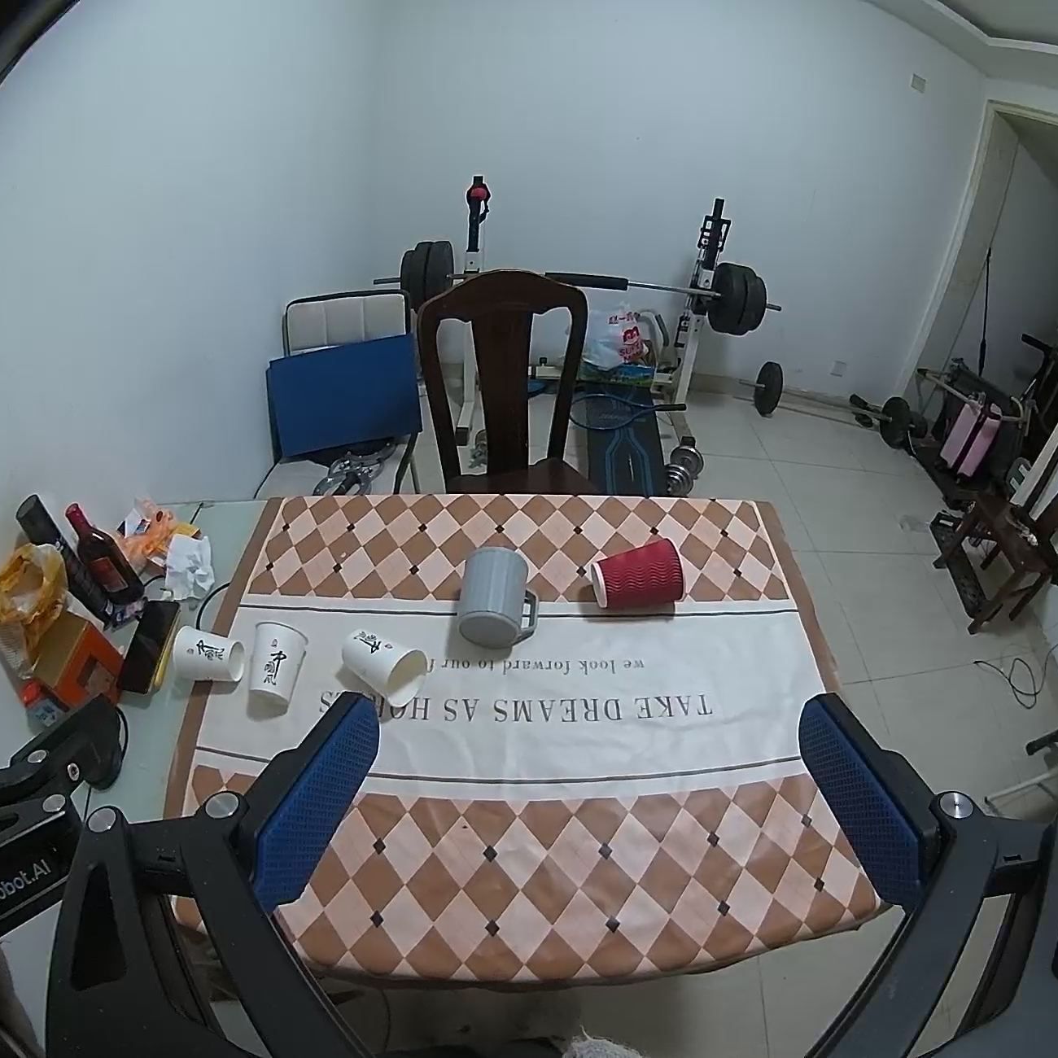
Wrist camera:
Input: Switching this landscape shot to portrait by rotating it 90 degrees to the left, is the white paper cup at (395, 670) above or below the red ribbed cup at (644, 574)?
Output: Below
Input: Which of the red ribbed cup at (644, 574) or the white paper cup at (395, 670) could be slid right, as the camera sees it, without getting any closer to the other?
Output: The red ribbed cup
